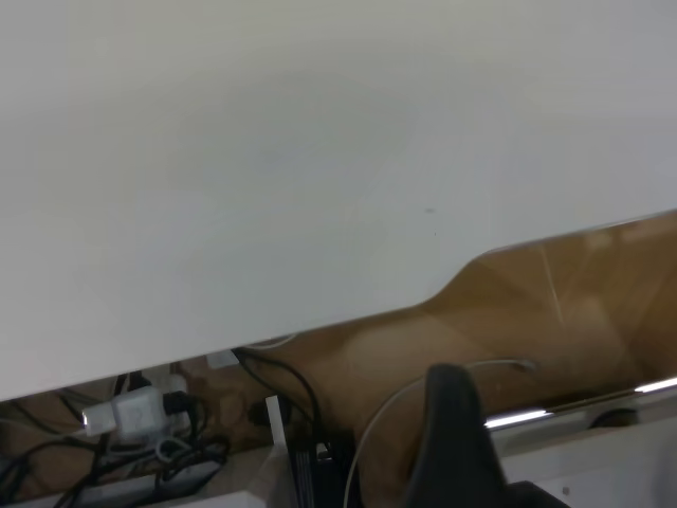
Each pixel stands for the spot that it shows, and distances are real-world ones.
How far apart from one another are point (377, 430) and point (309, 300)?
2.345ft

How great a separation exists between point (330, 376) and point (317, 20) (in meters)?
0.749

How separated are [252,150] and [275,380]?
28.55 inches

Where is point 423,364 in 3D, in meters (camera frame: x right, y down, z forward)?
(0.134, 0.177, 1.115)

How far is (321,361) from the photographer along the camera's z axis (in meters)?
1.115

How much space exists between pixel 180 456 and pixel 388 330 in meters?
0.401

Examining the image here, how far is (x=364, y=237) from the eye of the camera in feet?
1.436

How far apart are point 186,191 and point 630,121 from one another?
1.012 ft

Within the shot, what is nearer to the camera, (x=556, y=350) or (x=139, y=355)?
(x=139, y=355)

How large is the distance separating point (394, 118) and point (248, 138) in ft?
0.332

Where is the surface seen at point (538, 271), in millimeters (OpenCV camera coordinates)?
(346, 17, 1164)

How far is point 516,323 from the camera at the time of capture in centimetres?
113.7

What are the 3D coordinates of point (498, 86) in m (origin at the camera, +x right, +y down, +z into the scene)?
(0.106, -0.122, 0.452)

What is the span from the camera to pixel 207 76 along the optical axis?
0.448m

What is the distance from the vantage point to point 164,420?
41.54 inches

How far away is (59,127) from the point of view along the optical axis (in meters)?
0.441

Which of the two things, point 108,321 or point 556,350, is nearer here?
point 108,321

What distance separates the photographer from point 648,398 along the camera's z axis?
2.616ft

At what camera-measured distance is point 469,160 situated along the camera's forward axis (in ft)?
1.462

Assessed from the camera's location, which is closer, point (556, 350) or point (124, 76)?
point (124, 76)

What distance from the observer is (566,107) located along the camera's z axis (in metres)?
0.452
